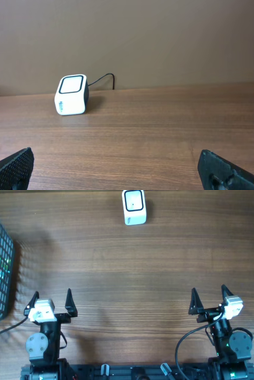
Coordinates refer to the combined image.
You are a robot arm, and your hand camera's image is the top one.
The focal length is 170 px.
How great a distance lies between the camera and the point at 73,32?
560 millimetres

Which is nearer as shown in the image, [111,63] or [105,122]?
[105,122]

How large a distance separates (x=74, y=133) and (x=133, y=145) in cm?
15.4

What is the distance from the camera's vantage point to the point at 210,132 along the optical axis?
15.01 inches

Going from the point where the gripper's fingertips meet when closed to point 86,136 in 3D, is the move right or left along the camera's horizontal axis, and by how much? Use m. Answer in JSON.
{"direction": "left", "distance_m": 0.091}

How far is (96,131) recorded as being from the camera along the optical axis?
42.4 cm

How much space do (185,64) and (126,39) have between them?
21.1cm

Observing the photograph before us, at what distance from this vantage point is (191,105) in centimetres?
48.7

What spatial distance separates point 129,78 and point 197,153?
0.36m

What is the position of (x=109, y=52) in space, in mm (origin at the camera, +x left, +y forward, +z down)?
(59, 580, -147)

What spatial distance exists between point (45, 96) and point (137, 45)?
1.317ft

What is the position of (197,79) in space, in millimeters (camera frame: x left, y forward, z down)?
(-240, 600, -52)

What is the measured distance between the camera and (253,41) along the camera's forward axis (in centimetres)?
52.8

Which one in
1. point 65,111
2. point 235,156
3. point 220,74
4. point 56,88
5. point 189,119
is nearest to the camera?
point 235,156

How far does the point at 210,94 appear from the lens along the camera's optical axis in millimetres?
532

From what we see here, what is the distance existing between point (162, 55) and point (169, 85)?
0.11 metres

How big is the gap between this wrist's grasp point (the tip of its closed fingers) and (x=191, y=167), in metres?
0.26

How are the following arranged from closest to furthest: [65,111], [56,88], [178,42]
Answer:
1. [65,111]
2. [178,42]
3. [56,88]

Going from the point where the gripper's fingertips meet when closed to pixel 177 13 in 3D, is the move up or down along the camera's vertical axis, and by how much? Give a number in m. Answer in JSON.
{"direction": "up", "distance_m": 0.273}

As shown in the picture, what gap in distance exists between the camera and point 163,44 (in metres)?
0.55

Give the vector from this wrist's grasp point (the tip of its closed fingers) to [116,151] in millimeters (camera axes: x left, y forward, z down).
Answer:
(15, 260, 83)

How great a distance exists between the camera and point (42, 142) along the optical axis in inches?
15.86

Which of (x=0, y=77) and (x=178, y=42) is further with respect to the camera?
(x=0, y=77)

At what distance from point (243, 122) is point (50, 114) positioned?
1.684ft

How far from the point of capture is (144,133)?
399 mm

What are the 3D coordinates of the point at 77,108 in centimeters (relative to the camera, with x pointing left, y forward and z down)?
(14.4, 49.5, 3.9)
